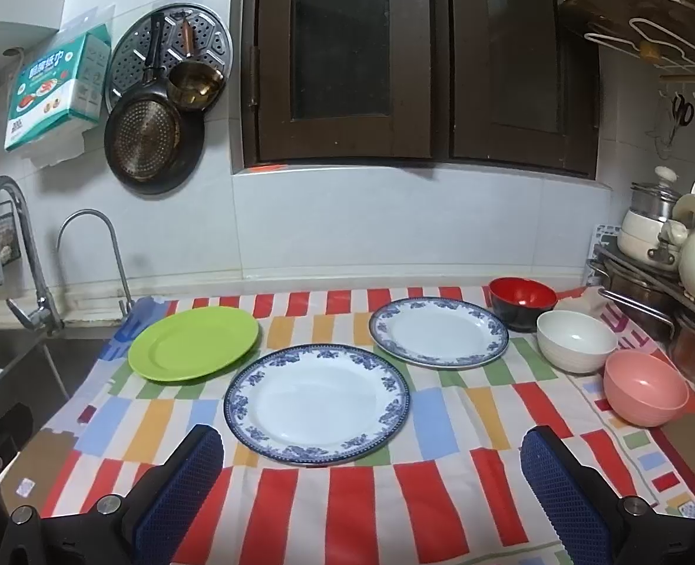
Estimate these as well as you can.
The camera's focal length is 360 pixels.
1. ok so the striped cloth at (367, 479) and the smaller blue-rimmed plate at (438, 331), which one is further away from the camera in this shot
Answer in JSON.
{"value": "smaller blue-rimmed plate"}
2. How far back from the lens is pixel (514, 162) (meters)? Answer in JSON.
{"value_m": 0.672}
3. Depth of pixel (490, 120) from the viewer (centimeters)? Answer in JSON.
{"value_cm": 64.3}
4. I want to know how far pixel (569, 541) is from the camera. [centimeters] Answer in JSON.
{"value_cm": 6.0}
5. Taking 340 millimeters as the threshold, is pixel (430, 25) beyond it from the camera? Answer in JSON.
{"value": true}
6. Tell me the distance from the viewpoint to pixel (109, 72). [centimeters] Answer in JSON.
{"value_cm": 53.0}
